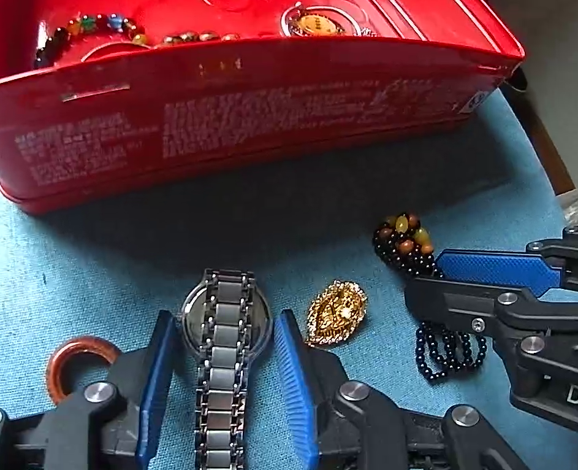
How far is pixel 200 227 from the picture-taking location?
13.7cm

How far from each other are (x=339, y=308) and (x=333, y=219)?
0.039m

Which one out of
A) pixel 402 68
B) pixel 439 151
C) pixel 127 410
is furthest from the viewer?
pixel 439 151

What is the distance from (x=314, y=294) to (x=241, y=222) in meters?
0.039

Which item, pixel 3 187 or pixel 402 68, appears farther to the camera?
pixel 402 68

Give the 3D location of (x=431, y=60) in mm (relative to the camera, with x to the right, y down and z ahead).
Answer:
(57, -65, 127)

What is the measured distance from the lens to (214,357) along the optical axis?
0.378 ft

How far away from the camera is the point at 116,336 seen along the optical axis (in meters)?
0.113

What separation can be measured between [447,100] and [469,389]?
13.5 cm

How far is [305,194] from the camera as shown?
157 mm

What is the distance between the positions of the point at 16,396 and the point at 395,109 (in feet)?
0.605

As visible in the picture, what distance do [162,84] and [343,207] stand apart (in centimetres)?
9.6

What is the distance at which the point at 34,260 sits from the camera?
0.111 metres

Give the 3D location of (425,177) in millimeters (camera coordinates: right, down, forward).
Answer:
(71, -29, 184)

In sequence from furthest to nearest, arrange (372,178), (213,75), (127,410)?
(372,178), (213,75), (127,410)

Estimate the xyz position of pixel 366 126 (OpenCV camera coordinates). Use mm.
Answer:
(35, -47, 157)

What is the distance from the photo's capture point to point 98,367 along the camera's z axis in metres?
0.107

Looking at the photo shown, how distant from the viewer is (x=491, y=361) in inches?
6.22

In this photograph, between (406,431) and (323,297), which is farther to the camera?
(323,297)

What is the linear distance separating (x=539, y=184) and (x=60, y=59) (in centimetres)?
30.3

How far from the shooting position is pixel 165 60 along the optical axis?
8.1cm

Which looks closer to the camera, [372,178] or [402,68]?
[402,68]

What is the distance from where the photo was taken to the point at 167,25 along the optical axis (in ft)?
0.557
